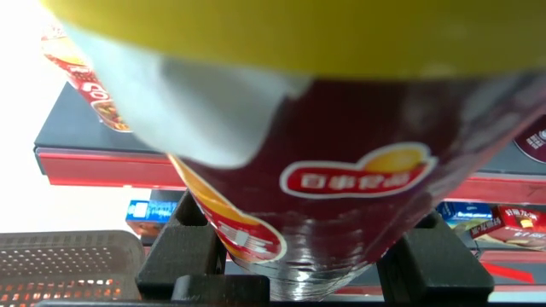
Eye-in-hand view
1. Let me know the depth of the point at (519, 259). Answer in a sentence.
The point at (519, 259) sits 74.4 cm from the camera.
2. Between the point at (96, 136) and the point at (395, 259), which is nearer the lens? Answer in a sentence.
Weighing the point at (395, 259) against the point at (96, 136) for camera distance, the nearer is the point at (395, 259).
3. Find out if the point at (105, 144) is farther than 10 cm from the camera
yes
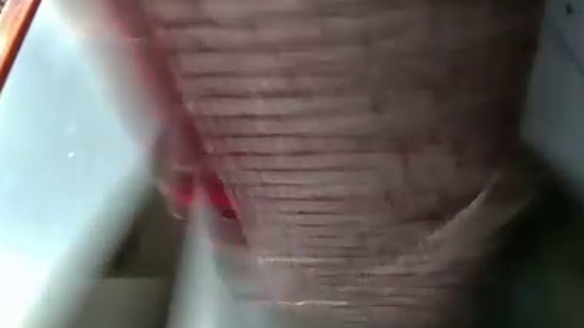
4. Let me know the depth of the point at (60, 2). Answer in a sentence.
The point at (60, 2) sits 34.0 cm from the camera.
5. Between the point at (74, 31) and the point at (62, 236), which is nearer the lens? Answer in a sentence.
Weighing the point at (62, 236) against the point at (74, 31) for camera distance, the nearer is the point at (62, 236).
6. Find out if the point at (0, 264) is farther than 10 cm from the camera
yes
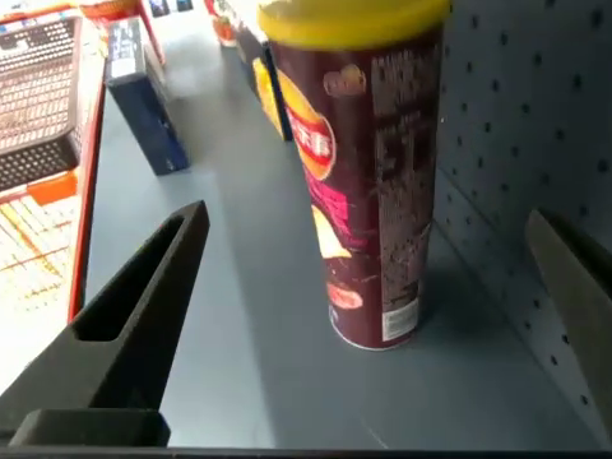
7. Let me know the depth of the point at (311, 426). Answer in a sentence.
The point at (311, 426) sits 25.7 cm from the camera.
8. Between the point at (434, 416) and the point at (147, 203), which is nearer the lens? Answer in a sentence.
Weighing the point at (147, 203) against the point at (434, 416) for camera distance, the nearer is the point at (434, 416).
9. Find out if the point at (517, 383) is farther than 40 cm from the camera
no
